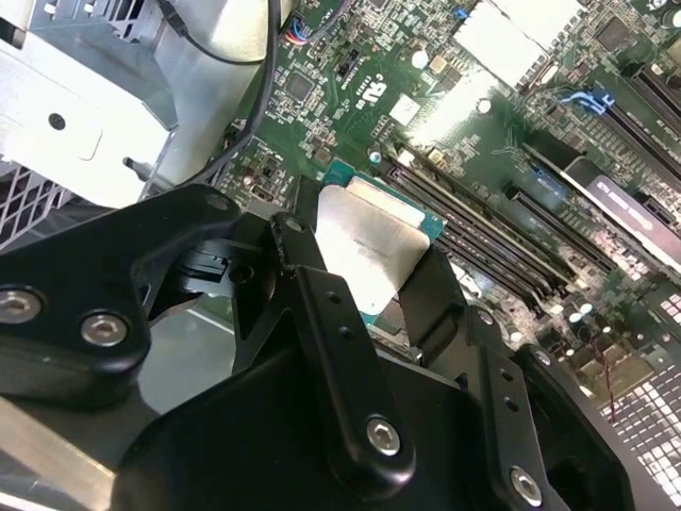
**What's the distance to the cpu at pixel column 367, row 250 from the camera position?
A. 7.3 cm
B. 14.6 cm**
B.

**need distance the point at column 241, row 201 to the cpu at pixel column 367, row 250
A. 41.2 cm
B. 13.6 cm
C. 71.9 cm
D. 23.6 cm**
B.

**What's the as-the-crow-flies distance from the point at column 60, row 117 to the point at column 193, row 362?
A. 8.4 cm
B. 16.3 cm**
B.

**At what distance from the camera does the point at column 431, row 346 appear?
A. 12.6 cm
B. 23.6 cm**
A.

